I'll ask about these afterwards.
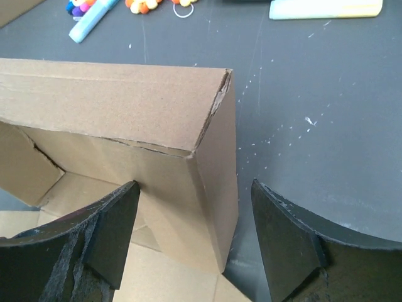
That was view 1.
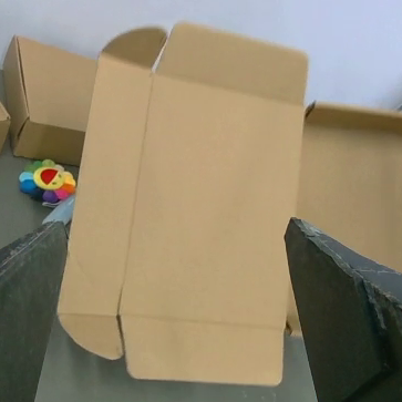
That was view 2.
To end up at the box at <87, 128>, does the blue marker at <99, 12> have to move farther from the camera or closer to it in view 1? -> closer
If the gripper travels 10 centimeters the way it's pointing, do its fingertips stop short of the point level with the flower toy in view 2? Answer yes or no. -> yes
